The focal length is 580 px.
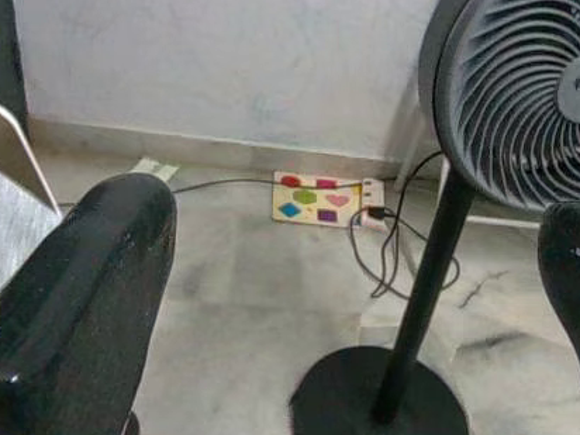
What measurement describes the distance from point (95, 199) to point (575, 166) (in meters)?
0.520

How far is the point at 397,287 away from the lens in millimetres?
1172

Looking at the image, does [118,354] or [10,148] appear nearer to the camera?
[118,354]

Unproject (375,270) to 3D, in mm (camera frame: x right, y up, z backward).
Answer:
(179, -111, -1199)

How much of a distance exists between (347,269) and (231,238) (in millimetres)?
249

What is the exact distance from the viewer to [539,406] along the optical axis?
1.005 metres

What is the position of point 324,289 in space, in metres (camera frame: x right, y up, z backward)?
(0.070, -0.141, -1.143)

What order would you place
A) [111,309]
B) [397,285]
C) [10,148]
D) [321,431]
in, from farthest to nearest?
[397,285], [321,431], [10,148], [111,309]

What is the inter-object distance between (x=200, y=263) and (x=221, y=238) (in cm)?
8.6

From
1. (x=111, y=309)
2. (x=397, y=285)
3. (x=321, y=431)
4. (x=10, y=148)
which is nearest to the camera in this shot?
(x=111, y=309)

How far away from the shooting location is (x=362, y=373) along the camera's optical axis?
38.57 inches

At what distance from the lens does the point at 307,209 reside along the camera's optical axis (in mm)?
1322

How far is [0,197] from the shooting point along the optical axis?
221 mm

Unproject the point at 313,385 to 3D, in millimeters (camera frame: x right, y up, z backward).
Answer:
(39, -273, -956)

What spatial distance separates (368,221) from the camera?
4.313 ft

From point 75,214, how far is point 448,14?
1.477ft

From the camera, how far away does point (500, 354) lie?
42.50 inches

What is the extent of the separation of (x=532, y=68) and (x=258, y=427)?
2.251 feet

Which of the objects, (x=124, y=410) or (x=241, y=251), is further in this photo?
(x=241, y=251)

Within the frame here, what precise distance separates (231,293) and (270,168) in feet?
1.312

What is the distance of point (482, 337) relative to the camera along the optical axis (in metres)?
1.102

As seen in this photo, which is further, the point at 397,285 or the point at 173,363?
the point at 397,285

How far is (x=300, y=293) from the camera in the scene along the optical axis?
112.5 cm
